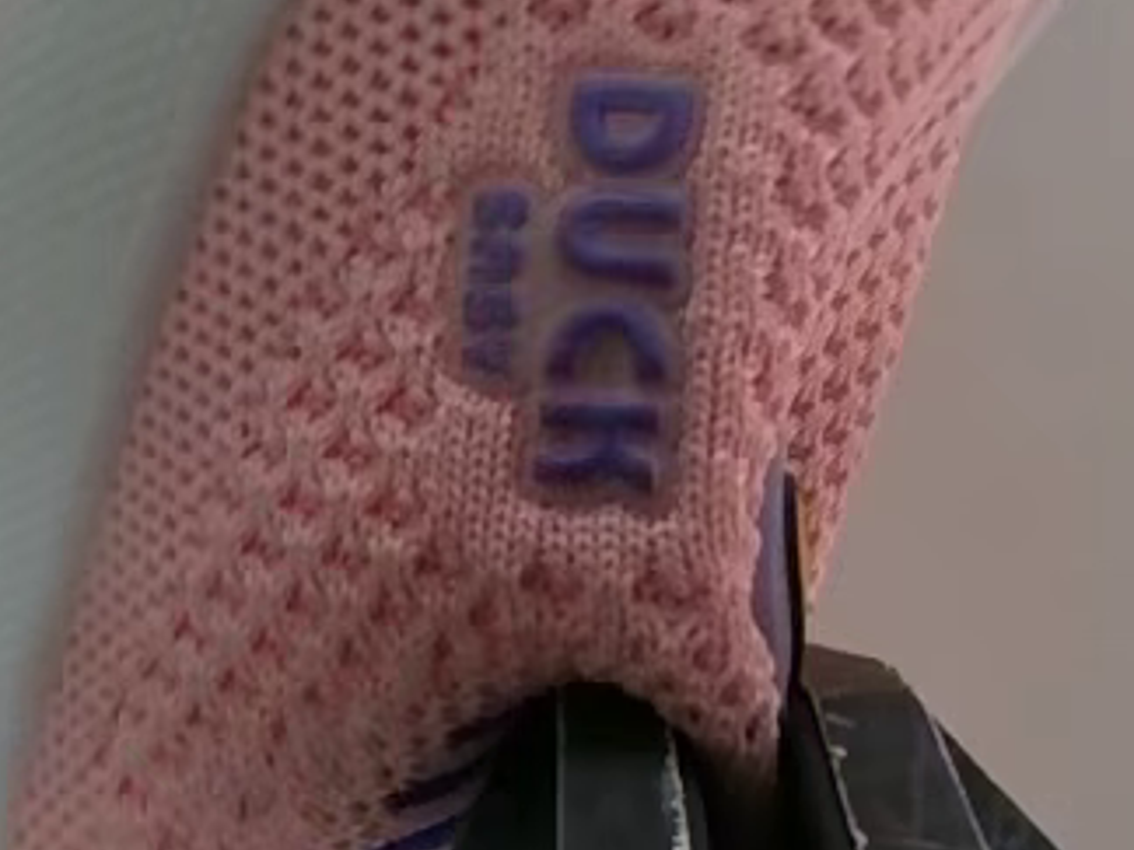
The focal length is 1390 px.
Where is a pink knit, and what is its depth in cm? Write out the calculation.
Pixel: (330, 575)
Edges: (141, 389), (749, 609)
Size in pixels = √((749 − 141)² + (609 − 389)²) = 647 px
Actual size ≈ 3.7 cm
Depth = focal length × actual size ÷ size in pixels = 1390 × 3.7 ÷ 647 = 7.9 cm
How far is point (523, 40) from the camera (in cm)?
7.3
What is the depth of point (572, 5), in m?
0.073
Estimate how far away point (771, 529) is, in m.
0.078
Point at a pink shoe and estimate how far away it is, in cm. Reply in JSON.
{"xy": [439, 187], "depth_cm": 7.5}
